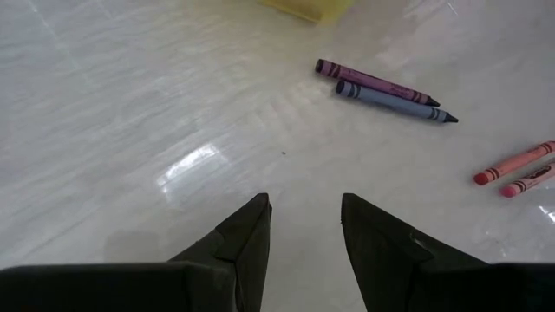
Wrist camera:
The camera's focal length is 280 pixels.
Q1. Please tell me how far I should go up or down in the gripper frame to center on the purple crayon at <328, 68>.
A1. Up: 4.8 cm.

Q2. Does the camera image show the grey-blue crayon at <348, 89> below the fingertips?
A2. No.

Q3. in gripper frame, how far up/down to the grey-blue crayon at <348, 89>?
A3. Up: 3.6 cm.

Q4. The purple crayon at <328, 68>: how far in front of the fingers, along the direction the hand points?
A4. 8.9 cm.

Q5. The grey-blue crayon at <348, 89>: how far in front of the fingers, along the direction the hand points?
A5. 8.4 cm.

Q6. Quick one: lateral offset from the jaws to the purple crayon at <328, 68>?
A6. Right: 2.0 cm.

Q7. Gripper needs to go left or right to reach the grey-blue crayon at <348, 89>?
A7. Right.

